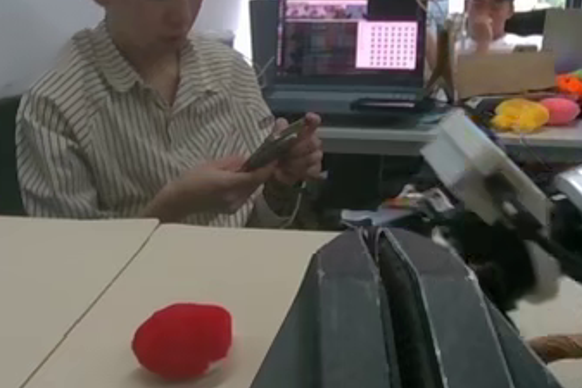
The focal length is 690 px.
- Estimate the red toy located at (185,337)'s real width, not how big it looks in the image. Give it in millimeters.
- Just about 70 mm.
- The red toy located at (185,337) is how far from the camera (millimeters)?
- The camera is 482 mm from the red toy located at (185,337).
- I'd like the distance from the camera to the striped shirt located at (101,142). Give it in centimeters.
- I'd say 99.3 cm.
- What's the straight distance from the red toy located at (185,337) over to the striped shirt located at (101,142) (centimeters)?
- Around 58.1 cm, point to point.
